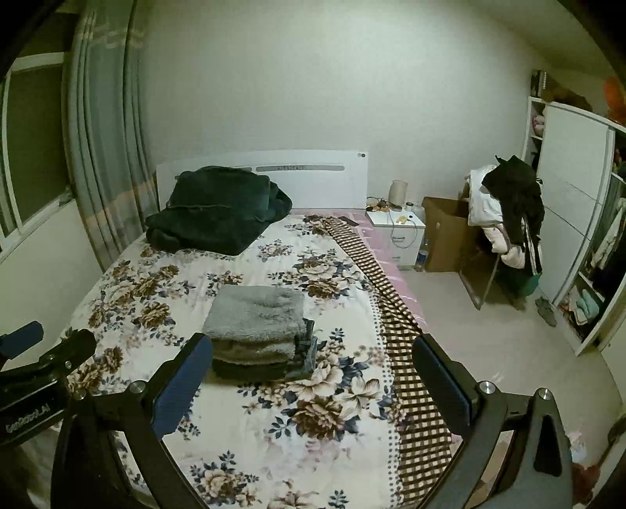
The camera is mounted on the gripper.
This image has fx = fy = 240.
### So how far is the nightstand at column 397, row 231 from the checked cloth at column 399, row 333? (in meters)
1.3 m

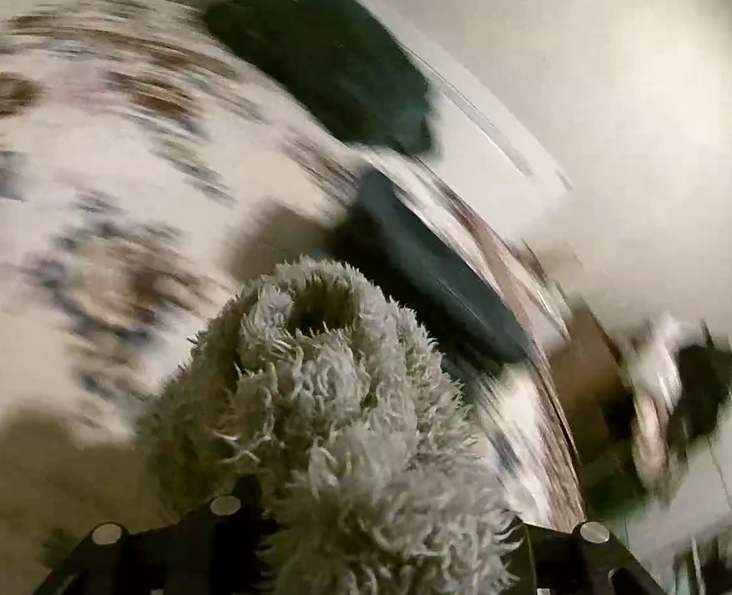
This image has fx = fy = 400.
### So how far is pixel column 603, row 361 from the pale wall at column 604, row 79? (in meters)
1.6 m

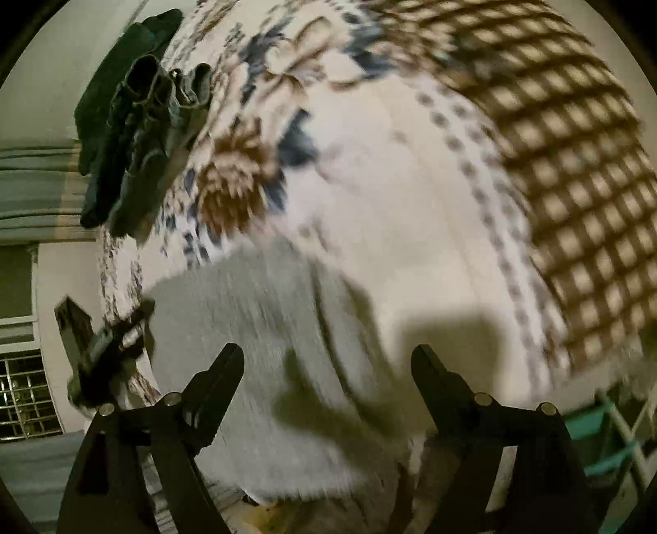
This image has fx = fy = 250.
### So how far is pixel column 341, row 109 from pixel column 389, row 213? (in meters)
0.1 m

